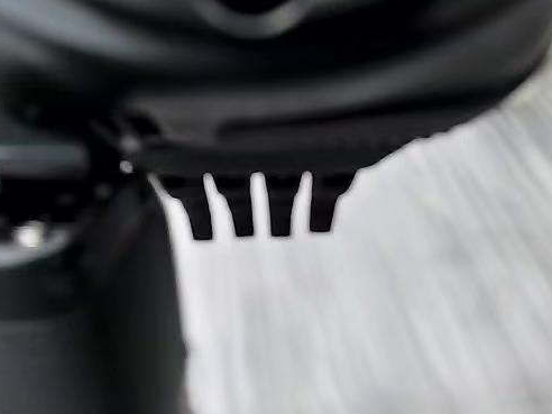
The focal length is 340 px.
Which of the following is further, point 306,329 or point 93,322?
point 306,329

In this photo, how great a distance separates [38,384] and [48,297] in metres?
0.026

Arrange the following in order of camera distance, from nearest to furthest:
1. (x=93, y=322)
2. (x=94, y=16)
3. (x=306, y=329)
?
1. (x=94, y=16)
2. (x=93, y=322)
3. (x=306, y=329)

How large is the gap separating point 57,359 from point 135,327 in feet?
0.051

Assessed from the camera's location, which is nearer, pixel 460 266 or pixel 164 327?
pixel 164 327

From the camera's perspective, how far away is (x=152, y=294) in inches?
3.09

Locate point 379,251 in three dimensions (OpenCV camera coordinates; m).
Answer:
(0.204, 0.089, 0.658)

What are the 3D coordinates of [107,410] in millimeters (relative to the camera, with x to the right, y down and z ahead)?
(-44, 53, 84)

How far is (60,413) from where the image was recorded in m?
0.080

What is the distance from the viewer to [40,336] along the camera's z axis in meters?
0.062

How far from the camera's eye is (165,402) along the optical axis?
0.091 metres

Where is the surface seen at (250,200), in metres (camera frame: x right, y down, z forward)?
(-0.009, -0.002, 0.124)

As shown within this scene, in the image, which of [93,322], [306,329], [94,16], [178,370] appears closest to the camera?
[94,16]

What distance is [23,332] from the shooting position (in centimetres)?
6.1

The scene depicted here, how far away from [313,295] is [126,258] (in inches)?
23.11

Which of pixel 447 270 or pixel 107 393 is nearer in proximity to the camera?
pixel 107 393

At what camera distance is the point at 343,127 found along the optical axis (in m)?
0.063

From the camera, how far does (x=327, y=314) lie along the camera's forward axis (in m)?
0.607

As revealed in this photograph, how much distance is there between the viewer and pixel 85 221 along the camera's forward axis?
64 millimetres

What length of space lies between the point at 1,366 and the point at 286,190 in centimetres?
8.9

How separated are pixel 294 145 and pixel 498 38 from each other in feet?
0.117

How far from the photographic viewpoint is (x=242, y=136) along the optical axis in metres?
0.065
